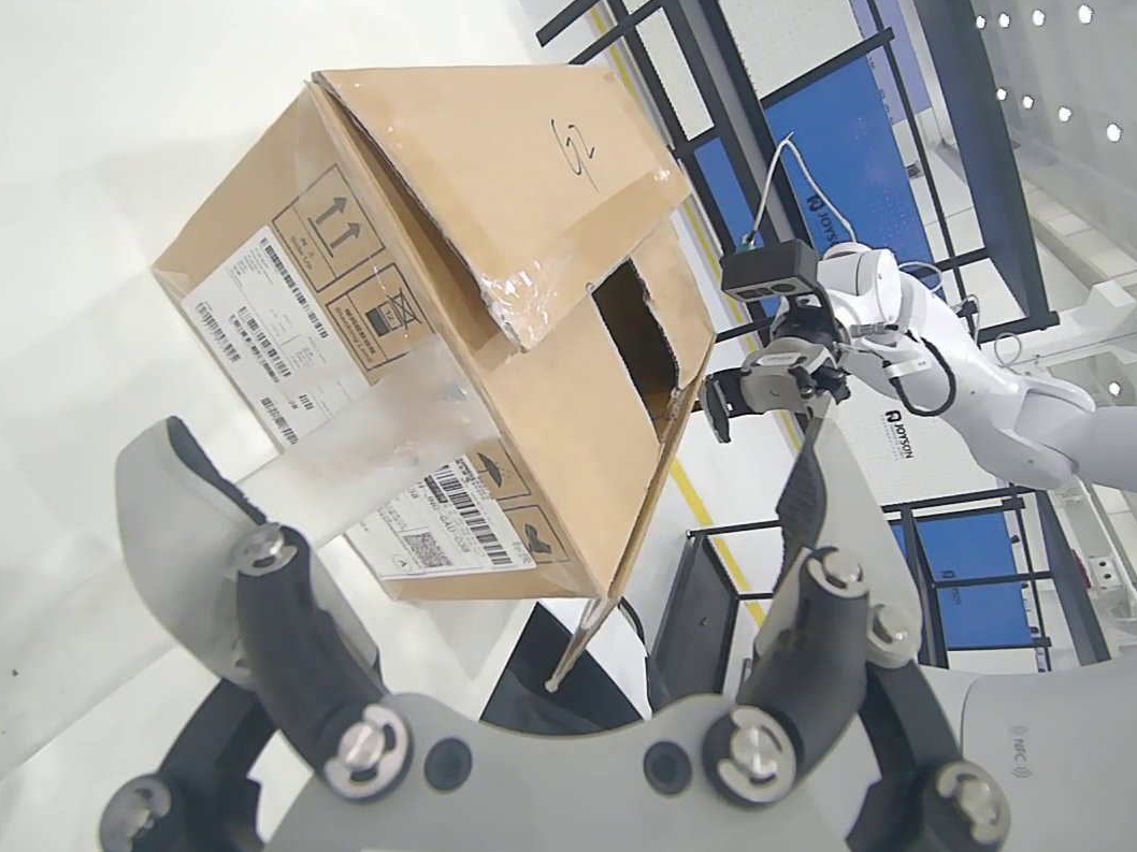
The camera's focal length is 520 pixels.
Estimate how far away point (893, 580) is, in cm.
8.8
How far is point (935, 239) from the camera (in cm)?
262.3
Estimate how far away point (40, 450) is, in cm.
20.4
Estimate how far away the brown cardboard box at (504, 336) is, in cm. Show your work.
True span ≈ 23.8 cm
Edge pixels: (314, 77), (644, 527)
Span in the image = √((644 − 314)² + (527 − 77)²) = 558 px
Depth = focal length × true span ÷ span in the image = 520 × 23.8 ÷ 558 = 22.2 cm
